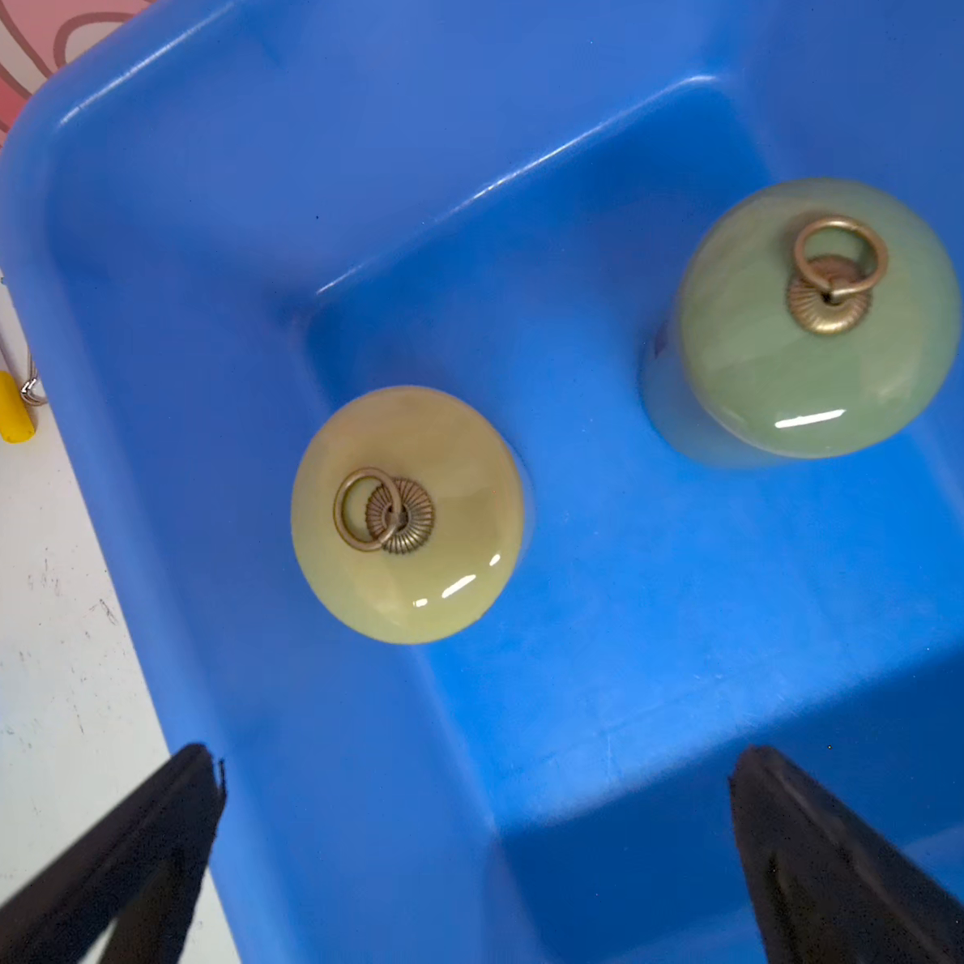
What's the left-right and up-down distance between where the gripper is pointing and the blue basket located at (326, 196)? Answer in a sentence.
Answer:
Shift it 61 mm to the left and 81 mm up.
Estimate depth: the blue basket located at (326, 196). Answer in a sentence.
Answer:
Its depth is about 228 mm.
